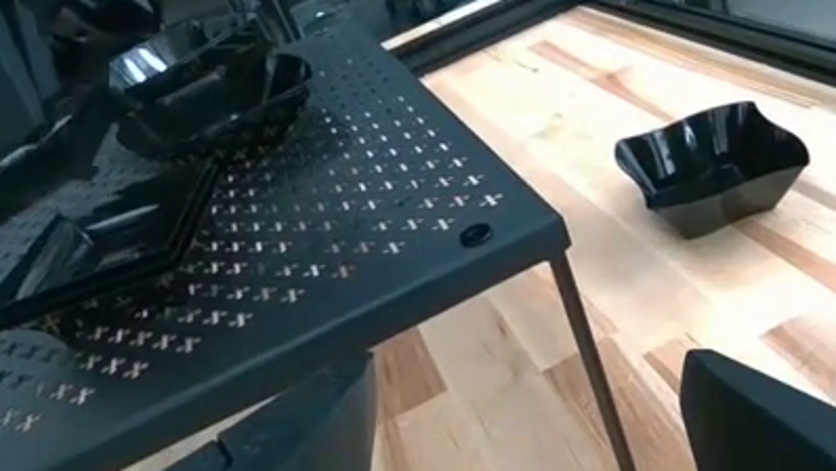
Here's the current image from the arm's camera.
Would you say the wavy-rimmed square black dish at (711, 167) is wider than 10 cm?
no
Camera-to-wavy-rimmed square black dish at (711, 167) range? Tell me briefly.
I'd say 39.5 cm.
